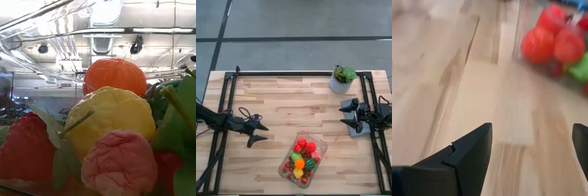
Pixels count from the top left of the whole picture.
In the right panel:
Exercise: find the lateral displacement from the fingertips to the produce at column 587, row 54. Right: 9cm
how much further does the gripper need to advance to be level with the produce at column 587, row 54 About 16cm
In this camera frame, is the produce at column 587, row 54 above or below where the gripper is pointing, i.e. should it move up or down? Up
